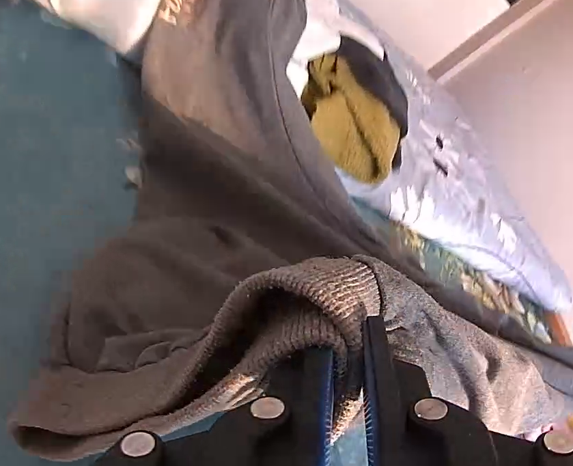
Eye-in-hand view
What is the depth value of point x=65, y=305? Answer in centimetres. Say it as you would aloud.

Twenty-six centimetres

Need the closer of point x=505, y=100 and the grey sweatshirt at pixel x=212, y=172 to the camera.

The grey sweatshirt at pixel x=212, y=172

Please tell me the depth of point x=521, y=257 as seen from the camera. Answer in centimetres. Say it as you would aloud.

Eighty-eight centimetres

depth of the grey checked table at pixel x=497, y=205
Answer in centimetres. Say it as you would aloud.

No grey checked table visible

